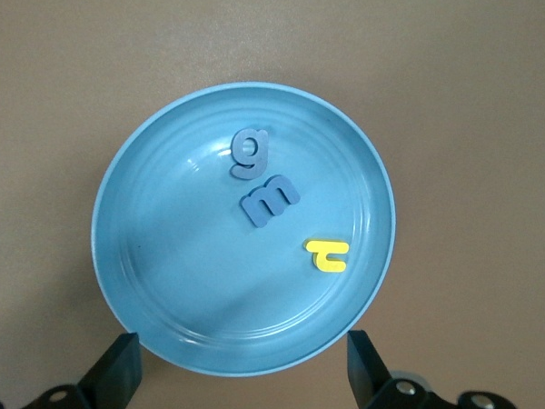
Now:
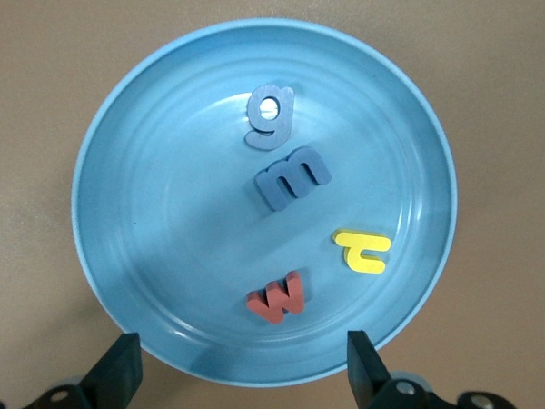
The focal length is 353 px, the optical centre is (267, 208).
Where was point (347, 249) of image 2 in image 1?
[315, 254]
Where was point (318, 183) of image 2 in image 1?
[290, 203]
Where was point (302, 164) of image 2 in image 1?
[277, 189]
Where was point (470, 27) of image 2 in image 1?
[394, 81]
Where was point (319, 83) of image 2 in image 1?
[286, 125]
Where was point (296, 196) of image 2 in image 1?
[274, 214]
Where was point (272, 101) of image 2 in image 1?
[251, 141]
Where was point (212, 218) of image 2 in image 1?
[204, 237]
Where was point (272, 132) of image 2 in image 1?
[253, 165]
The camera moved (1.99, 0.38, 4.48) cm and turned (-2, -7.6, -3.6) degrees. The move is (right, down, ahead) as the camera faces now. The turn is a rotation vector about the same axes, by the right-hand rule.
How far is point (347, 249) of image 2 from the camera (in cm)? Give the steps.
In image 1: (315, 254)
Lens distortion: small
Corrected for the turn = (315, 254) rotated by (2, 7.6, 3.6) degrees = (361, 247)
Parallax in x = 361 - 347 = 14 px
Pixels from centre = 361 - 267 = 94 px
Depth = (focal length * move right - pixels from centre * move ahead) / parallax = (353 * 1.99 - 94 * 4.48) / 14 = (702.47 - 421.12) / 14 = 281.35 / 14 = 20.1 cm
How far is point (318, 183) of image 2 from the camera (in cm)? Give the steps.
In image 1: (290, 203)
Lens distortion: small
Corrected for the turn = (290, 203) rotated by (2, 7.6, 3.6) degrees = (338, 193)
Parallax in x = 338 - 318 = 20 px
Pixels from centre = 338 - 267 = 71 px
Depth = (focal length * move right - pixels from centre * move ahead) / parallax = (353 * 1.99 - 71 * 4.48) / 20 = (702.47 - 318.08) / 20 = 384.39 / 20 = 19.2 cm
